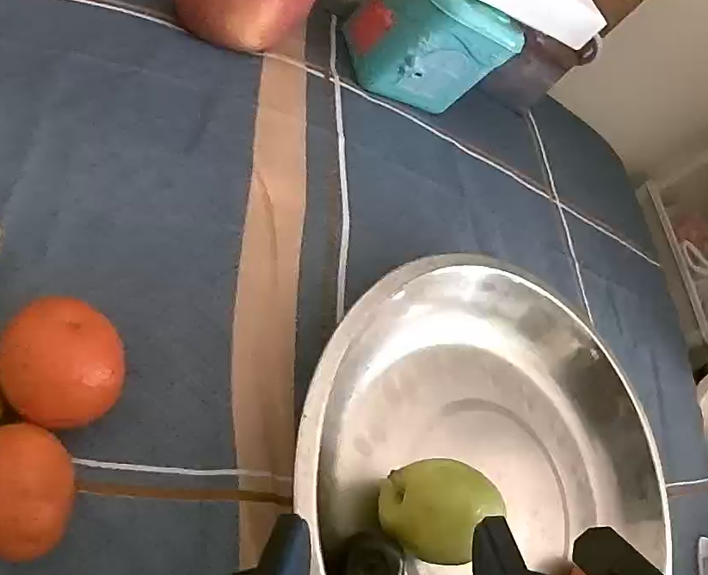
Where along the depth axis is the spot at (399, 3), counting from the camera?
About 0.280 m.
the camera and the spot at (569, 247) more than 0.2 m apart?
Yes.
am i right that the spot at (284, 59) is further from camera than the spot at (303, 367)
Yes.
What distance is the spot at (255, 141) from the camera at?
About 0.236 m.
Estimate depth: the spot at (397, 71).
About 0.305 m.
